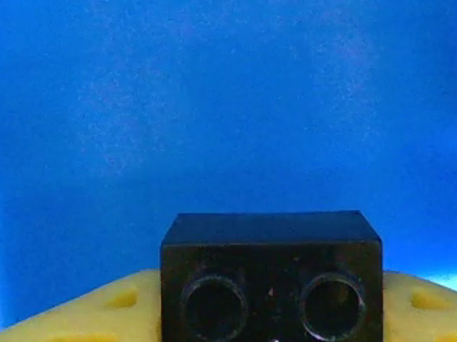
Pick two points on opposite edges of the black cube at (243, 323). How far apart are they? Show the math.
Real size: about 2.9 cm
Opposite edges: (161, 323), (382, 323)
Size in pixels = 382 - 161 = 221 px
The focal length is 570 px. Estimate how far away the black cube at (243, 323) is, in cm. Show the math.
Depth = focal length * real size / size in pixels = 570 * 2.9 / 221 = 7.5 cm
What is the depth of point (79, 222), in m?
0.145
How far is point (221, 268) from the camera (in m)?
0.074
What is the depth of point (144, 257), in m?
0.146
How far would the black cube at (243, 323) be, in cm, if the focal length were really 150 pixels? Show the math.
Depth = focal length * real size / size in pixels = 150 * 2.9 / 221 = 2.0 cm
